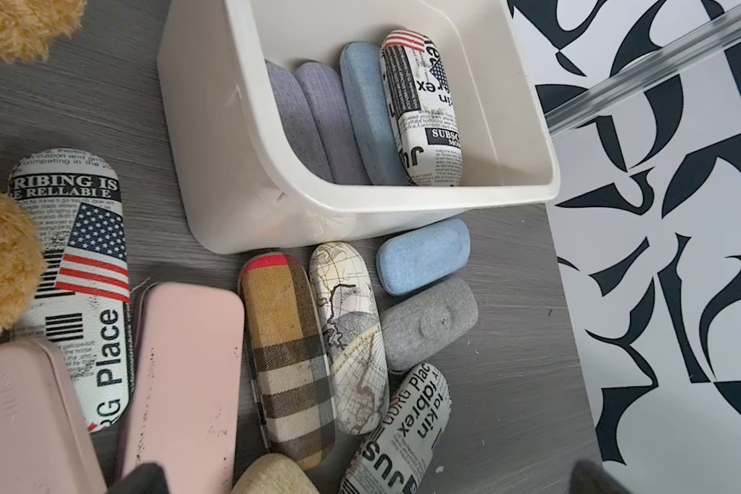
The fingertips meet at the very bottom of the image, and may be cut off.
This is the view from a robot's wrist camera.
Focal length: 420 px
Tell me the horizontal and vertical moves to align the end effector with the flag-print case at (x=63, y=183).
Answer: 18.0 centimetres to the left, 0.9 centimetres up
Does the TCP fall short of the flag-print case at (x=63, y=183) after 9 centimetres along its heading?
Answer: Yep
